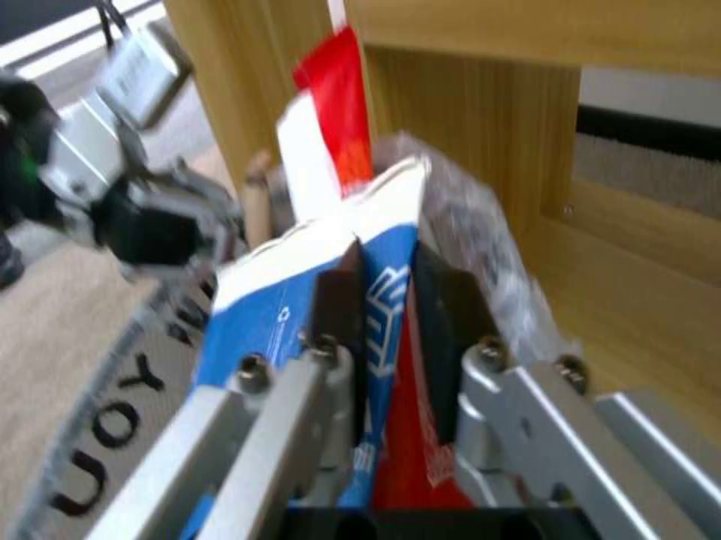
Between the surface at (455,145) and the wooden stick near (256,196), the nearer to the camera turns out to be the wooden stick near (256,196).
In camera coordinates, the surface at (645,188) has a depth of 713 mm.
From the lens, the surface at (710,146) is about 693 mm away.
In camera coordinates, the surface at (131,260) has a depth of 201 mm.
